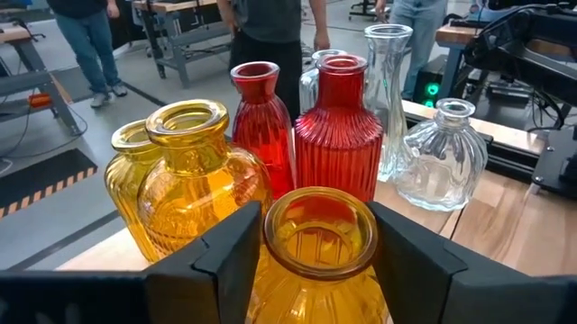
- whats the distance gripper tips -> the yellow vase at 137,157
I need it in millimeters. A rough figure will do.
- Approximately 116mm
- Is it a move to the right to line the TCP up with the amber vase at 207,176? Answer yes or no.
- No
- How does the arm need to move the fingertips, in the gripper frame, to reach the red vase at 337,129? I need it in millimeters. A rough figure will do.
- 18mm to the right; 15mm up; 76mm forward
